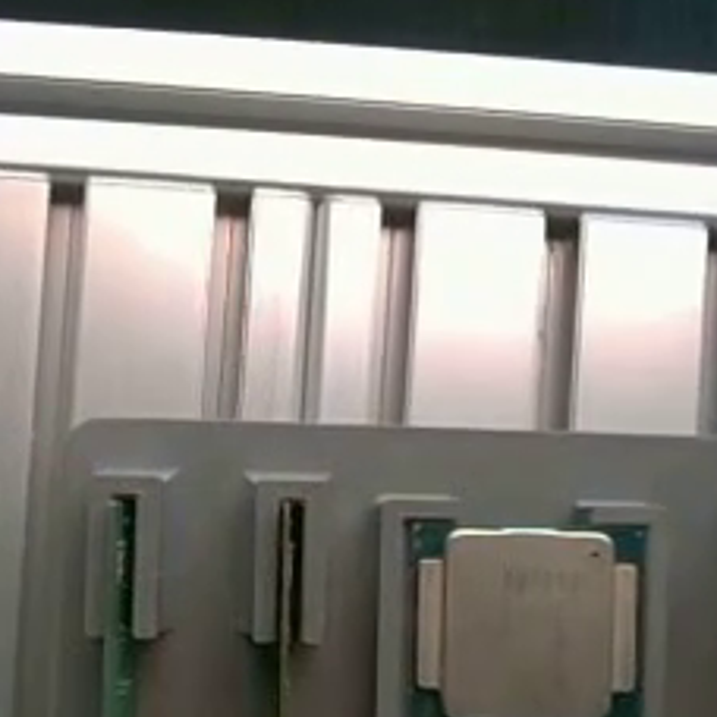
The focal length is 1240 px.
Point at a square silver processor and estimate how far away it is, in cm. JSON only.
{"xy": [526, 661], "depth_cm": 27.5}
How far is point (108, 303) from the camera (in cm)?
29.6
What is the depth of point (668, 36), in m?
1.185
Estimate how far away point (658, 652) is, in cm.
27.9
